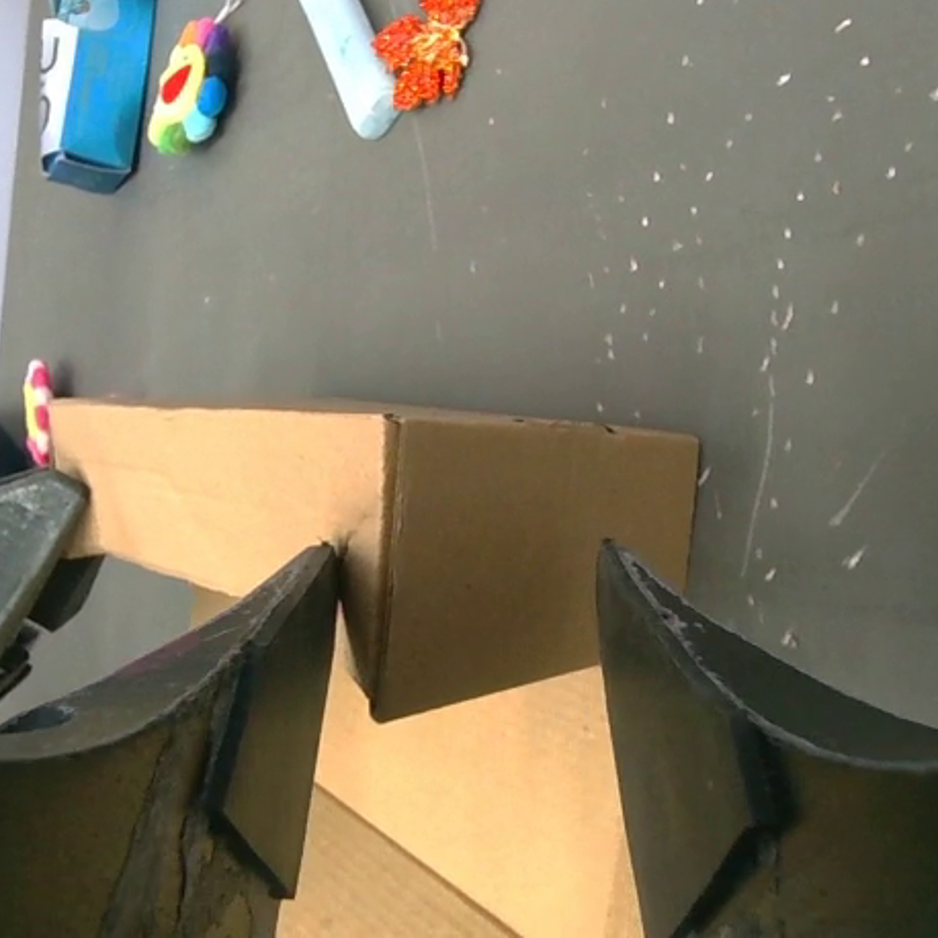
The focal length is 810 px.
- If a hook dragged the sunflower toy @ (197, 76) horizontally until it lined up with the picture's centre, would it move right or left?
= right
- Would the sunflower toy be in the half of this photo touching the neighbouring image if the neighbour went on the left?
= yes
